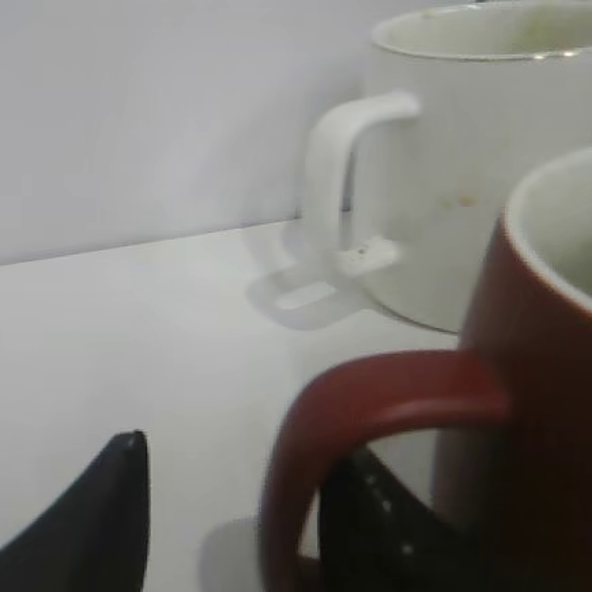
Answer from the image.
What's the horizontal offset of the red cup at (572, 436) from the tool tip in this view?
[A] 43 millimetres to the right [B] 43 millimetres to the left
[A] 43 millimetres to the right
